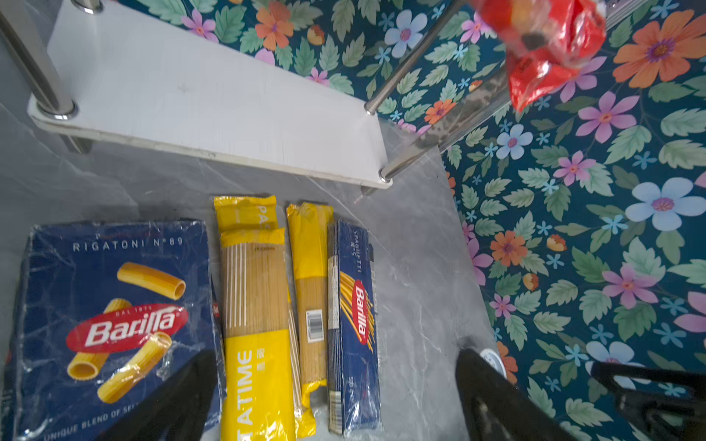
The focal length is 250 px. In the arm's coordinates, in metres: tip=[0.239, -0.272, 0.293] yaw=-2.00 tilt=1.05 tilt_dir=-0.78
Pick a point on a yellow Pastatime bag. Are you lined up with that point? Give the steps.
Yellow Pastatime bag: pixel (258, 409)
Where the gripper would land if lowered straight down: (229, 364)
Gap right in the picture ≈ 0.041 m
Gap up in the picture ≈ -0.042 m
Picture right, in the arm's axes = (cos(yaw), sin(yaw)) = (cos(-2.00), sin(-2.00)) = (-0.416, -0.909)
Picture up, in the arm's axes = (-sin(yaw), cos(yaw)) = (0.909, -0.416)
Move = gap right × picture right + gap up × picture up = 0.041 × (-0.416, -0.909) + (-0.042) × (0.909, -0.416) = (-0.055, -0.020) m
Goal = tip + move = (0.239, -0.272) + (-0.055, -0.020) = (0.184, -0.292) m
Distance to move = √((-0.055)² + (-0.020)²) = 0.059 m
Lined up (within 0.02 m)? 0.059 ≥ 0.02, so no
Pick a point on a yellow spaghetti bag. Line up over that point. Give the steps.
Yellow spaghetti bag: pixel (310, 218)
Where the gripper would land if lowered straight down: (229, 364)
Gap right in the picture ≈ 0.095 m
Gap up in the picture ≈ 0.204 m
Picture right, in the arm's axes = (cos(yaw), sin(yaw)) = (cos(-2.00), sin(-2.00)) = (-0.416, -0.909)
Picture up, in the arm's axes = (-sin(yaw), cos(yaw)) = (0.909, -0.416)
Move = gap right × picture right + gap up × picture up = 0.095 × (-0.416, -0.909) + 0.204 × (0.909, -0.416) = (0.146, -0.171) m
Goal = tip + move = (0.239, -0.272) + (0.146, -0.171) = (0.385, -0.443) m
Distance to move = √(0.146² + (-0.171)²) = 0.225 m
Already lined up (within 0.02 m)? 0.225 ≥ 0.02, so no
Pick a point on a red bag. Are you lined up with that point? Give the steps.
Red bag: pixel (552, 32)
Where the gripper would land if lowered straight down: (229, 364)
Gap right in the picture ≈ 0.132 m
Gap up in the picture ≈ 0.199 m
Picture right, in the arm's axes = (cos(yaw), sin(yaw)) = (cos(-2.00), sin(-2.00)) = (-0.416, -0.909)
Picture up, in the arm's axes = (-sin(yaw), cos(yaw)) = (0.909, -0.416)
Move = gap right × picture right + gap up × picture up = 0.132 × (-0.416, -0.909) + 0.199 × (0.909, -0.416) = (0.126, -0.203) m
Goal = tip + move = (0.239, -0.272) + (0.126, -0.203) = (0.365, -0.475) m
Distance to move = √(0.126² + (-0.203)²) = 0.239 m
Lined up (within 0.02 m)? 0.239 ≥ 0.02, so no
